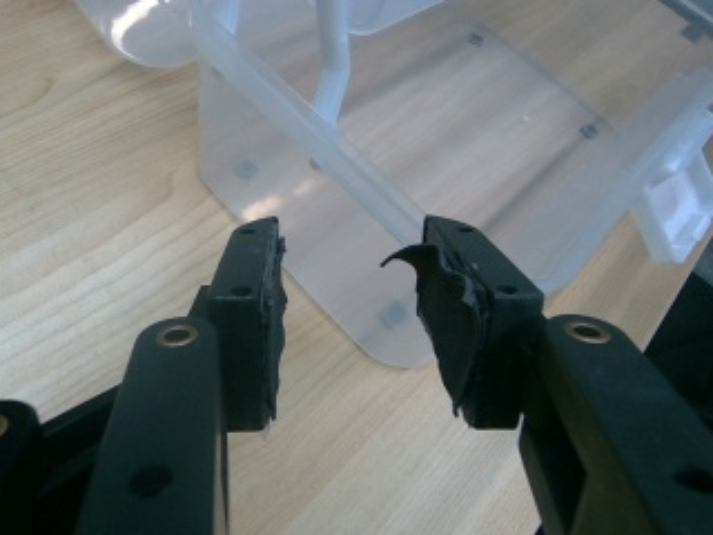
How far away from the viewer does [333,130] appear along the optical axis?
0.561 ft

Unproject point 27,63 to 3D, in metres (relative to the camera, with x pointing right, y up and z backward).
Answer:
(-0.195, 0.121, -0.270)

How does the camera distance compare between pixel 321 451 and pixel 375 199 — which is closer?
pixel 375 199

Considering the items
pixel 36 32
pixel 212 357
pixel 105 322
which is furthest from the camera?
pixel 36 32

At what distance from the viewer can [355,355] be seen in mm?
244

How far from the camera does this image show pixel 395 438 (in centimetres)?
23.0

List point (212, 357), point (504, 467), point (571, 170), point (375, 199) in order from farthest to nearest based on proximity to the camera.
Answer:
1. point (571, 170)
2. point (504, 467)
3. point (375, 199)
4. point (212, 357)

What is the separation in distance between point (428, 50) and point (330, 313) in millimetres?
248

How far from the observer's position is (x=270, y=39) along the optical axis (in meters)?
0.34

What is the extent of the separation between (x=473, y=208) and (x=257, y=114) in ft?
0.54

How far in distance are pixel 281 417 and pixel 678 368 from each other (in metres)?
0.31

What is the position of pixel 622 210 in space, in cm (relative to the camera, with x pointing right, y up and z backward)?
(10.9, 2.3, -20.7)

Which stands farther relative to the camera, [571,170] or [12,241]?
[571,170]

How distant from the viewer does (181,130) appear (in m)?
0.28

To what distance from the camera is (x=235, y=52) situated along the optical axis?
0.588 ft

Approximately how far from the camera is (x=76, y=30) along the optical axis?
0.29 m

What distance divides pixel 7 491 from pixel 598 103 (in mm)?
474

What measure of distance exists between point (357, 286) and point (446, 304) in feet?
0.55

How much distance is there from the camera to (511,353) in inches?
3.31

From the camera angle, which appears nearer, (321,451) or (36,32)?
(321,451)

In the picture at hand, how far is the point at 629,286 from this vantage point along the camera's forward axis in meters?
0.33

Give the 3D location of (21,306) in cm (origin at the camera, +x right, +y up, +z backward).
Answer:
(-15.2, -1.8, -20.6)
